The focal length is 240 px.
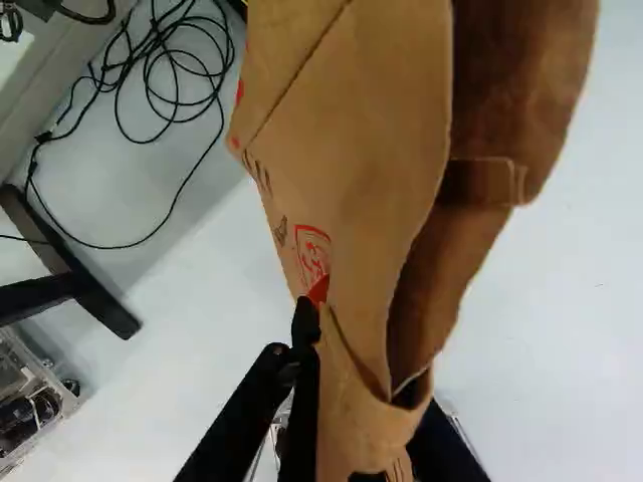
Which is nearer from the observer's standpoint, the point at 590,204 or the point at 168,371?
the point at 590,204

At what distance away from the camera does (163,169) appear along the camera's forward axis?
681 mm

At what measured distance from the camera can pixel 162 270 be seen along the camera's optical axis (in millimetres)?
733

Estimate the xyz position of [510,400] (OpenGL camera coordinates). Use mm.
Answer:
(576, -476, -753)

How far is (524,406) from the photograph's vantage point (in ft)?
2.48

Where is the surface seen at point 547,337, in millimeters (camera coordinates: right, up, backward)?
(655, -262, -712)

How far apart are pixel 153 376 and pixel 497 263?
3.748 feet

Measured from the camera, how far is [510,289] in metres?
0.69

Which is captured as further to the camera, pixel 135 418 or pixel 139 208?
pixel 135 418

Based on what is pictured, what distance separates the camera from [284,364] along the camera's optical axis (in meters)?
0.12

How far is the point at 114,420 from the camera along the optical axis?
0.84 metres

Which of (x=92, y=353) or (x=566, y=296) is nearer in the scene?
(x=566, y=296)

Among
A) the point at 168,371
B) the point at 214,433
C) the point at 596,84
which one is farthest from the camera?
the point at 168,371

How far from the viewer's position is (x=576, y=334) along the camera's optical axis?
2.318 ft

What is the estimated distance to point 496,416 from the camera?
0.77m

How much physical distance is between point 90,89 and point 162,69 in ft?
0.73

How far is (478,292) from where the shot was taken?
697 millimetres

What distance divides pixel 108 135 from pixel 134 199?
19.1 centimetres

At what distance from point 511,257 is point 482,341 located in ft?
0.87

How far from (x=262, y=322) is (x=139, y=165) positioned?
58.2 centimetres

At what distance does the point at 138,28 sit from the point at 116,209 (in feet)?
1.63

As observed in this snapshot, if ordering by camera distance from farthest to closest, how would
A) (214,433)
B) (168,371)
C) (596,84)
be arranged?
(168,371)
(596,84)
(214,433)

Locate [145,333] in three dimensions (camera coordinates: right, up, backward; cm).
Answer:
(-59.8, -26.8, -77.2)
